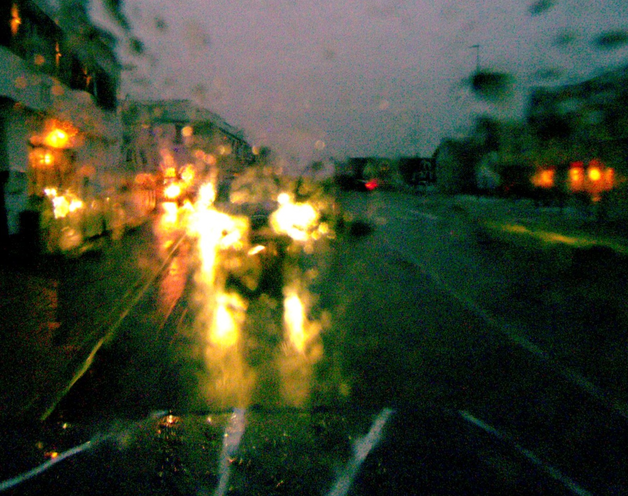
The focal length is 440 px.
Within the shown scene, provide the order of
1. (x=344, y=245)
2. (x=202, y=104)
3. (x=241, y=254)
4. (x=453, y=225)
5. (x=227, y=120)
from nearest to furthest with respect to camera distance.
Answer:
(x=241, y=254)
(x=344, y=245)
(x=453, y=225)
(x=202, y=104)
(x=227, y=120)

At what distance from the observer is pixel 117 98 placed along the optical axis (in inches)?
759

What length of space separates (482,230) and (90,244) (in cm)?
1099

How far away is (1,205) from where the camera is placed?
30.0 feet

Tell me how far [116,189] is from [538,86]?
51.1 m

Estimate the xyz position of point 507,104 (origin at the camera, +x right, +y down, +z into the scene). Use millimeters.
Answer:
(22887, -17426, 55788)

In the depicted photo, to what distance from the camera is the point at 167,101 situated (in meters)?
55.5

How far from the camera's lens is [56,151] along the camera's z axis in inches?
473

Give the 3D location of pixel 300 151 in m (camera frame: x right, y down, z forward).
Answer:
(-0.45, -2.96, 13.48)

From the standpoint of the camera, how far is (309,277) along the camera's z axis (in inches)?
306

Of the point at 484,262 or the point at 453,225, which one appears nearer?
the point at 484,262

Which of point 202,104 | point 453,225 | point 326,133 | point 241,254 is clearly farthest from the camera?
point 202,104

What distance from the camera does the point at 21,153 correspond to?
971 centimetres

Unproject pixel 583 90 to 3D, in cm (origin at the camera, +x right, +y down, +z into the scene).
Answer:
(2796, -1683, 4983)

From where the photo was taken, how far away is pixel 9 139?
910 centimetres

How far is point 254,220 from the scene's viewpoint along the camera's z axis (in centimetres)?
842

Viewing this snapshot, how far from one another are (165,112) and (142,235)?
48.6 m

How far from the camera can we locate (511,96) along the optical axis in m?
54.6

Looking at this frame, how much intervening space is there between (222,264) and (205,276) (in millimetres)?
860

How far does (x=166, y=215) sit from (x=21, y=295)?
14.0 metres

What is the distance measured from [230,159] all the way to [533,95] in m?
41.8

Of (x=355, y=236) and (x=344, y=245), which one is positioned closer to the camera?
(x=344, y=245)

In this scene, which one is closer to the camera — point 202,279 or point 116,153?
point 202,279
